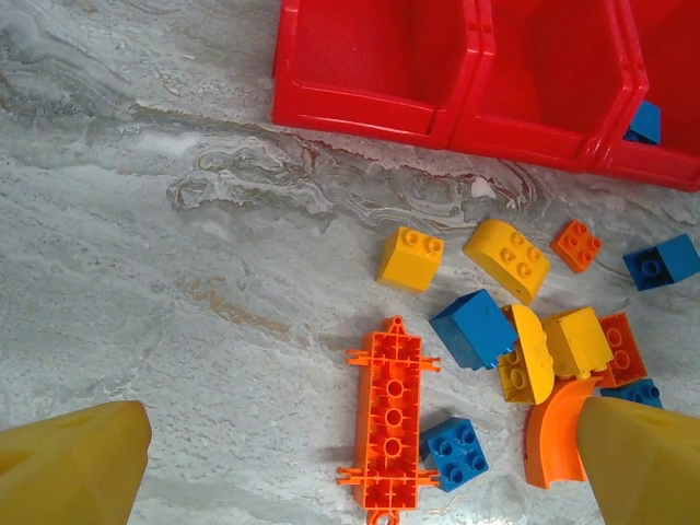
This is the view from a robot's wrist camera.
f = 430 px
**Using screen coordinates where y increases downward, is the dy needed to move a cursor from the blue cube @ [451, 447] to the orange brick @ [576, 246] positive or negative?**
negative

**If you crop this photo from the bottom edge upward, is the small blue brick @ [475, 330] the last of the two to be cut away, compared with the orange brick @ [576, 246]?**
no

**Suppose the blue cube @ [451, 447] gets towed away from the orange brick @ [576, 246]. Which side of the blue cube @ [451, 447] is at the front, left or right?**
left

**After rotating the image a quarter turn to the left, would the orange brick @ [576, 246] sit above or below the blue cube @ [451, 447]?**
above

